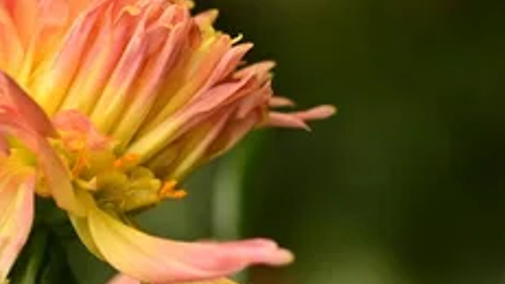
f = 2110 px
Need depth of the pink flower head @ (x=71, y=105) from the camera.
About 29.3 cm.

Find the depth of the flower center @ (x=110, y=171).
About 29.1 cm.

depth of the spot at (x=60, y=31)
About 29.4 cm.

